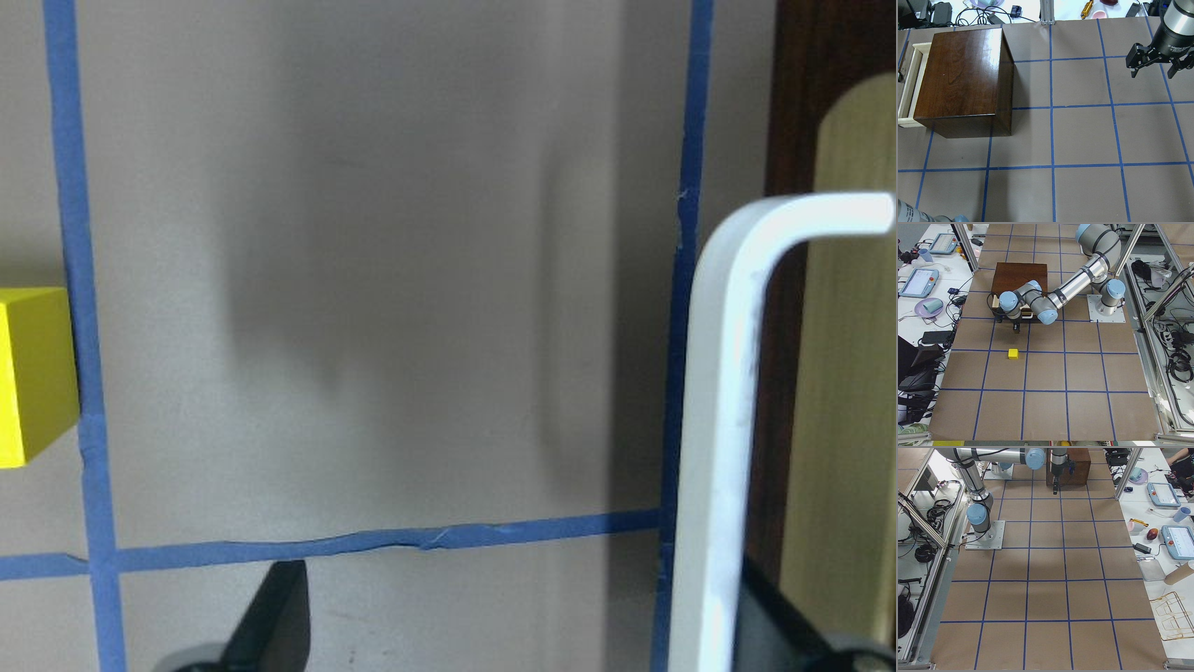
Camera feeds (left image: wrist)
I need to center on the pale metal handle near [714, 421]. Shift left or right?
right
